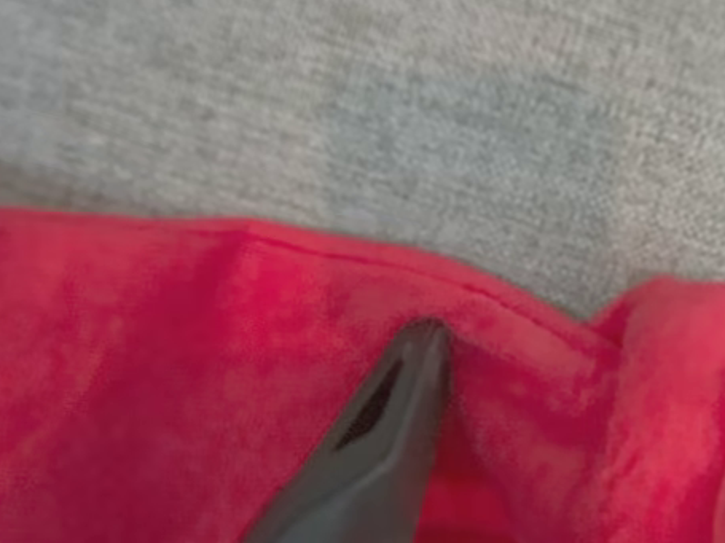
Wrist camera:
### please estimate depth for the surface at (509, 174)
Tell me briefly.
About 9.5 cm.

### Compute the depth of the surface at (26, 191) in camera coordinates. Tell me briefly.
Around 10.7 cm.

### How distant is the surface at (509, 174) from the surface at (270, 296)? Tell me briefly.
approx 3.2 cm

